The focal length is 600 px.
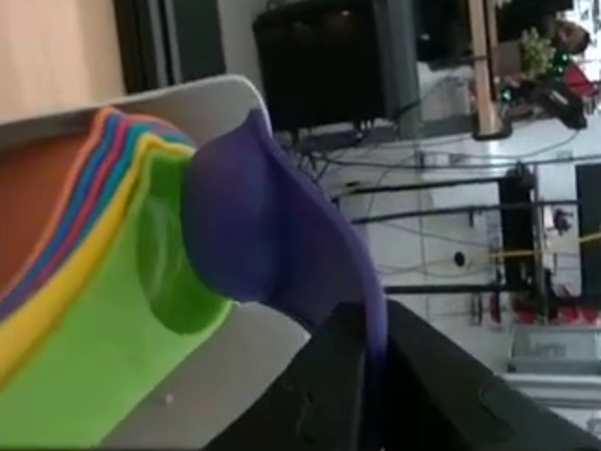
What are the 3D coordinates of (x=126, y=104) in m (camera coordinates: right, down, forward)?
(-0.054, -0.037, 0.184)

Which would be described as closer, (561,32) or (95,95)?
(95,95)

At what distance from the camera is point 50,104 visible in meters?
0.233

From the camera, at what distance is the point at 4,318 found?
13.8 cm

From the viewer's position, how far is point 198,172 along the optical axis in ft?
0.534

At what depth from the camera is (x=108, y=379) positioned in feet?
0.512

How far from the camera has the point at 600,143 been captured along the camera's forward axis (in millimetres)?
3314

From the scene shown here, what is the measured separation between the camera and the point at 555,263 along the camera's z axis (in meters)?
2.394

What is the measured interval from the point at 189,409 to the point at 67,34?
0.521ft

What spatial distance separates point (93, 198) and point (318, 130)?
226.1 cm

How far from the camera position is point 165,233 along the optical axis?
179 mm

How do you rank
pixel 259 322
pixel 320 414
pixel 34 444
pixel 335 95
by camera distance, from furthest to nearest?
pixel 335 95
pixel 259 322
pixel 34 444
pixel 320 414

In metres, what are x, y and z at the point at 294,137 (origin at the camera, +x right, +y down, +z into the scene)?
(-0.023, -0.359, 2.443)

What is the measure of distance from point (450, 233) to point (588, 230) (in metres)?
0.701

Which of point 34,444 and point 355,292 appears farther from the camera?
point 34,444

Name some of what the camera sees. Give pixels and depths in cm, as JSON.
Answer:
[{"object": "dark blue cup", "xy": [256, 230], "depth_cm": 14.6}]

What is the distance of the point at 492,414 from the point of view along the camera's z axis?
64 millimetres

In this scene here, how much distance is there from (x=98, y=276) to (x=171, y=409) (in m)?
0.096
